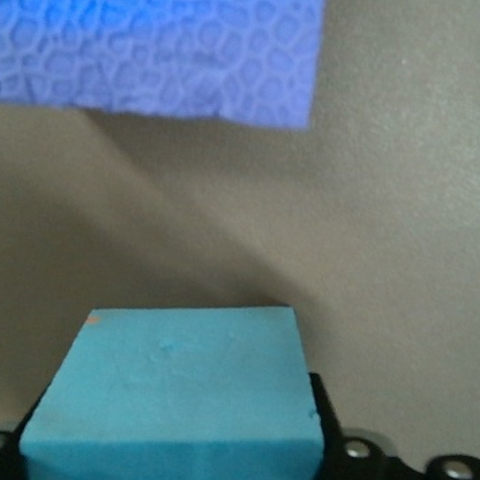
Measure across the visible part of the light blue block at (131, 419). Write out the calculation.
Actual size ≈ 6.0 cm
Edge pixels: (31, 419), (317, 419)
Size in the image = 317 − 31 = 286 px
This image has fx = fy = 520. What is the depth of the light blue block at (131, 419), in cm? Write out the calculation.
Depth = focal length × actual size ÷ size in the image = 520 × 6.0 ÷ 286 = 10.9 cm
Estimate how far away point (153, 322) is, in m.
0.147
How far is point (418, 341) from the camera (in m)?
0.159
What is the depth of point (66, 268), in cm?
15.3
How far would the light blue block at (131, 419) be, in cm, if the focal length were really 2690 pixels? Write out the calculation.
Depth = focal length × actual size ÷ size in the image = 2690 × 6.0 ÷ 286 = 56.4 cm
